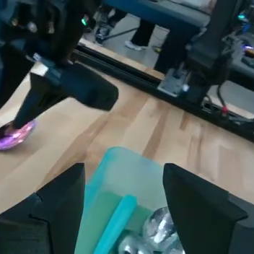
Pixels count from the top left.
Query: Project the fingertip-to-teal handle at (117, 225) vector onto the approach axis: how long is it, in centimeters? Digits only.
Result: 10.8
